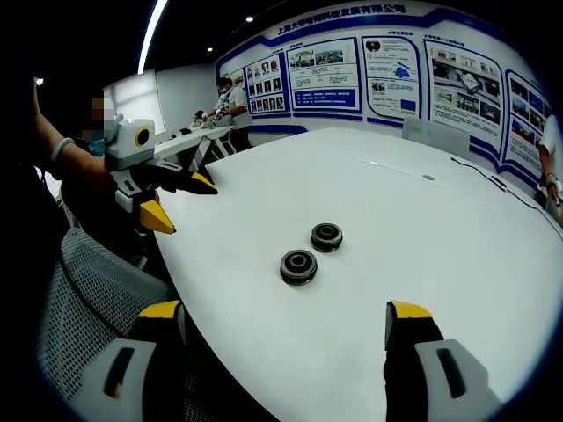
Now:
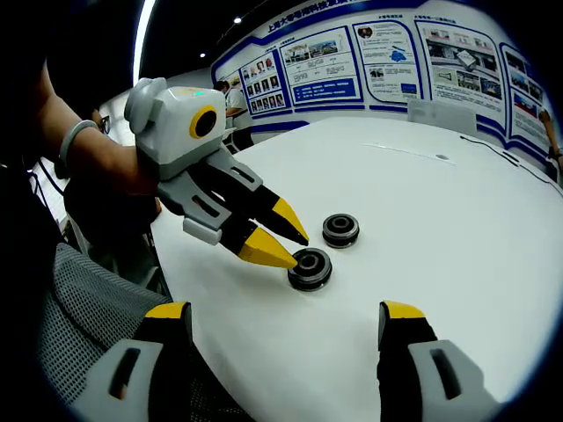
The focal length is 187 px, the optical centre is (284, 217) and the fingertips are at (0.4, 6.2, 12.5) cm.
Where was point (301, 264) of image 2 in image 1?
[292, 262]
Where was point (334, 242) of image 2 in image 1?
[320, 246]
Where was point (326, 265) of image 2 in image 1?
[313, 264]
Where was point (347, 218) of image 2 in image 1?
[333, 227]
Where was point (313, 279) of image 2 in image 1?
[301, 275]
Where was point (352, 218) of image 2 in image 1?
[337, 228]
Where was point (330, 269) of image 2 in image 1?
[315, 269]
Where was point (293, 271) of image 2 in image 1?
[284, 267]
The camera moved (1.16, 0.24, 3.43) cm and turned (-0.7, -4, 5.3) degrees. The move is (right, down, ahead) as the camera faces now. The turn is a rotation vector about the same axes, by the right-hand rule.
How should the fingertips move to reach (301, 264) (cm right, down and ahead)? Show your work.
Same point in image 1: (292, 262)
Lens distortion: small
With the camera's turn undone = (292, 262) rotated by (0.7, 4, -5.3) degrees = (309, 258)
Parallax in x = 309 - 301 = 8 px, too small to triangulate
Depth by eye ≈ 17.2 cm
Right of the camera = (x - centre x) * depth / focal length = (301 - 284) * 17.2 / 187 = 1.6 cm
Down from the camera = (y - centre y) * depth / focal length = (264 - 217) * 17.2 / 187 = 4.3 cm
From the fingertips = (right, down, depth) - fingertips = (1.6, 4.3, 17.2) - (0.4, 6.2, 12.5) = (1.2, -1.9, 4.7) cm
Is that point where the fingertips would close? no
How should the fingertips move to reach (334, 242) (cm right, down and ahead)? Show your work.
Same point in image 1: (320, 246)
Lens distortion: small
With the camera's turn undone = (320, 246) rotated by (0.7, 4, -5.3) degrees = (336, 240)
Parallax in x = 336 - 334 = 2 px, too small to triangulate
Depth by eye ≈ 20.1 cm
Right of the camera ≈ 5.5 cm
Down from the camera ≈ 2.8 cm
From the fingertips = (right, down, depth) - fingertips = (5.5, 2.8, 20.1) - (0.4, 6.2, 12.5) = (5.1, -3.4, 7.6) cm
Is that point where the fingertips would close? no
